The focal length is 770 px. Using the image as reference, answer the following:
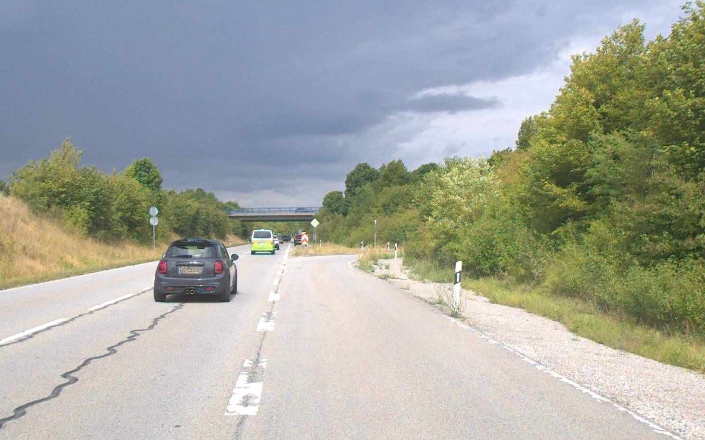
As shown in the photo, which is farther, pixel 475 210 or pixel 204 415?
pixel 475 210

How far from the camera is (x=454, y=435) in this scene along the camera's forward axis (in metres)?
5.86

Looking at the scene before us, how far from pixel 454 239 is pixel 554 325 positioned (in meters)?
16.9

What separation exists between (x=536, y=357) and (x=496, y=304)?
9.57m

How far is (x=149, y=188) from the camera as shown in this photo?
7630cm

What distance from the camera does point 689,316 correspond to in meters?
13.0

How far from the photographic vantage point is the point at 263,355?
31.4 ft

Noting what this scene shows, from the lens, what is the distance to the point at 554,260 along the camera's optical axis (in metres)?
22.7

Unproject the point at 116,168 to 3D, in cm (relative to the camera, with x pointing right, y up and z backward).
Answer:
(-2040, 420, -6604)

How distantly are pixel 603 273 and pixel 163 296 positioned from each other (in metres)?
10.3

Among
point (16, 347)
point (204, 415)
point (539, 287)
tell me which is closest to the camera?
point (204, 415)

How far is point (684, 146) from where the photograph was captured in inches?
640

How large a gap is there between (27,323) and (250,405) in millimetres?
7437

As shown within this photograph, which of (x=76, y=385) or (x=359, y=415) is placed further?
(x=76, y=385)

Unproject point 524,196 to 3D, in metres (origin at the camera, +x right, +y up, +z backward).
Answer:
(6.56, 0.85, -29.65)

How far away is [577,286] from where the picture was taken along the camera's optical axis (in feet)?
62.5

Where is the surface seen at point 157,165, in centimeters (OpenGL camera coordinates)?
(-1969, 529, -7724)

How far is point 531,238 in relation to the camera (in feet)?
80.6

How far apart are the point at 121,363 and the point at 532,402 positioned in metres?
4.72

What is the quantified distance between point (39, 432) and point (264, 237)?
55749mm

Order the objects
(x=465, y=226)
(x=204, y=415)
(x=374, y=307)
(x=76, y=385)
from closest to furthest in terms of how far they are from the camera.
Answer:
(x=204, y=415) < (x=76, y=385) < (x=374, y=307) < (x=465, y=226)

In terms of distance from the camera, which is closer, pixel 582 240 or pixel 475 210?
pixel 582 240

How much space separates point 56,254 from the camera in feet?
129
